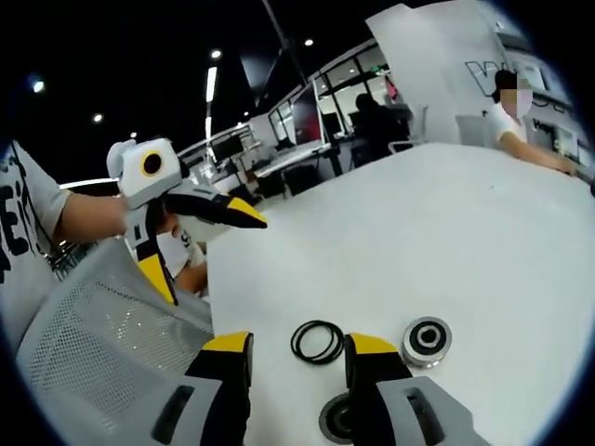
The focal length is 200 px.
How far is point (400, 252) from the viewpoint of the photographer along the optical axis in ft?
0.771

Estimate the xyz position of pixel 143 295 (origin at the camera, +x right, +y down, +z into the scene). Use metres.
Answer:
(-0.206, 0.078, 0.191)

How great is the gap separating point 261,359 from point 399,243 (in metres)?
0.225

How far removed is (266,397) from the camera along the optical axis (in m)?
0.128

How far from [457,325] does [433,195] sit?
30.0cm

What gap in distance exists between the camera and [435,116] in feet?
4.674

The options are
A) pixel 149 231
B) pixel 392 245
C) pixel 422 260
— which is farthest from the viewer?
pixel 392 245

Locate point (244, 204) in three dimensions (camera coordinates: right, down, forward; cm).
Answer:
(-5.9, -3.3, 20.4)

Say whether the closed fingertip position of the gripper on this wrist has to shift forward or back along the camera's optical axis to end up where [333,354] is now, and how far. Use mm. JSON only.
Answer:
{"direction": "forward", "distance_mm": 24}

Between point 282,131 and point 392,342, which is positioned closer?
point 392,342

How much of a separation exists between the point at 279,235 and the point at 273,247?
0.041 meters

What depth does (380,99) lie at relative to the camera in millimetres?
2466

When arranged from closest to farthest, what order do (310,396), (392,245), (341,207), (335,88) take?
1. (310,396)
2. (392,245)
3. (341,207)
4. (335,88)

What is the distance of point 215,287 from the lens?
11.90 inches

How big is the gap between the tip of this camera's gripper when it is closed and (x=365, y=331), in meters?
0.073

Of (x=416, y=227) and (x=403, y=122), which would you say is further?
(x=403, y=122)

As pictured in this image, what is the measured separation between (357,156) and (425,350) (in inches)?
80.82

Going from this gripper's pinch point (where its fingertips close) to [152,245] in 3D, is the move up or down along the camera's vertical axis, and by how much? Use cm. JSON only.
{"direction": "up", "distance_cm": 5.2}

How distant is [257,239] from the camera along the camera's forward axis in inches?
16.27

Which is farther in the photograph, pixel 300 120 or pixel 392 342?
pixel 300 120

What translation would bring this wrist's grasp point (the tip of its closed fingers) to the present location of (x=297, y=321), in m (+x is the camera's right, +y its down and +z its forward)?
(-0.007, 0.030, 0.073)

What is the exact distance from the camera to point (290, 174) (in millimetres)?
2395

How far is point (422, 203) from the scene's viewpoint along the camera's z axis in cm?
31.8

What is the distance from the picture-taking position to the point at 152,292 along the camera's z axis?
203 mm

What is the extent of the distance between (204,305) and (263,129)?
4822mm

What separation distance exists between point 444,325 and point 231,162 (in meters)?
3.524

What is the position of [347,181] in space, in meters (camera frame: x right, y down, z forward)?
(0.144, -0.165, 0.571)
